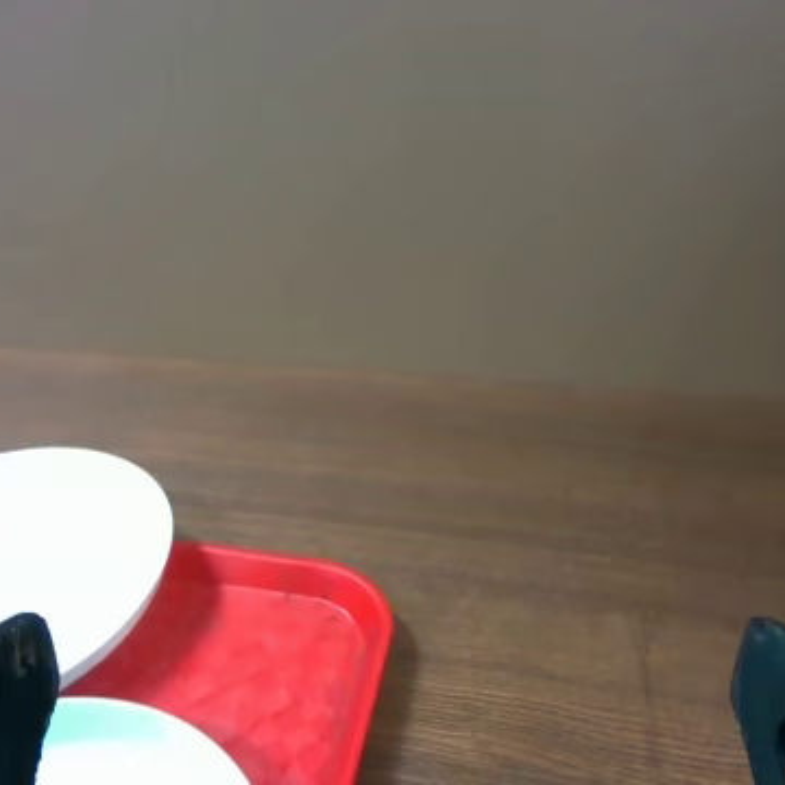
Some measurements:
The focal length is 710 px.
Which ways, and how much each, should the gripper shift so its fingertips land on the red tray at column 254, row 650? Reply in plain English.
Approximately 2.7 inches to the left, 7.1 inches down and 7.1 inches forward.
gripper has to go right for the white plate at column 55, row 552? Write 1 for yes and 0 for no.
0
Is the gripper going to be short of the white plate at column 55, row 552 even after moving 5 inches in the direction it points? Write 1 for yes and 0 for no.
1
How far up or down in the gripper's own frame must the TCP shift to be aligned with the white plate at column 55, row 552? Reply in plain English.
The TCP, moving up or down in gripper coordinates to center on the white plate at column 55, row 552, needs to go 6.7 inches down.
